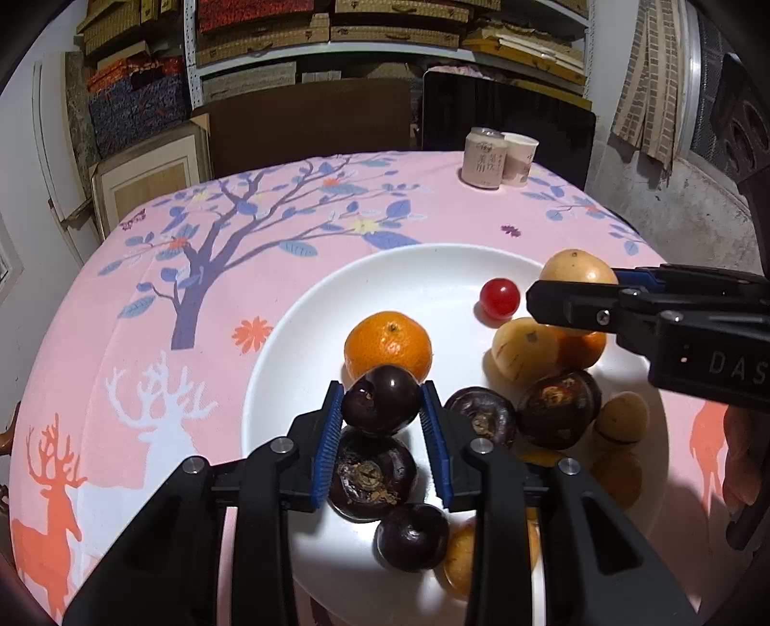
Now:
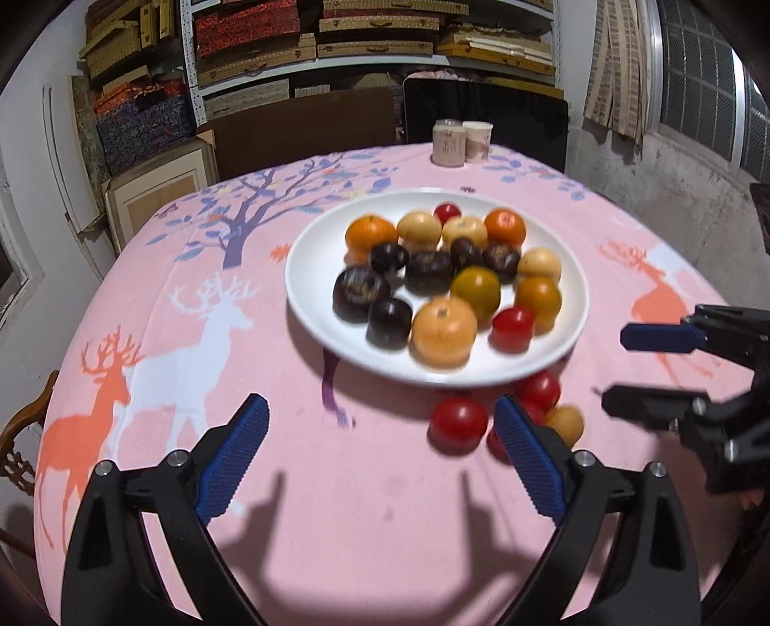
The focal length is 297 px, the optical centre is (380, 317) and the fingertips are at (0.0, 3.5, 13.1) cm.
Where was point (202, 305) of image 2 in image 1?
[143, 415]
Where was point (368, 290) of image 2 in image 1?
[381, 484]
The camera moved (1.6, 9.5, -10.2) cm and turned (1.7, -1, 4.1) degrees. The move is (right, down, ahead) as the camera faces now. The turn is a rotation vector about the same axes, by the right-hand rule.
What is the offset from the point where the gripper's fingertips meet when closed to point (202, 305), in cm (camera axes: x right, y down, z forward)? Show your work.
Same point in image 1: (143, 415)
Lens distortion: too large to triangulate
Depth by eye ≈ 25.1 cm
Right of the camera ≈ -17.3 cm
Down from the camera ≈ -1.1 cm
Offset = (right, down, depth) - fingertips = (-17.3, -1.1, 25.1) - (0.0, 3.5, 13.1) = (-17.3, -4.6, 12.0) cm
Would closing now pinch that exact spot? no
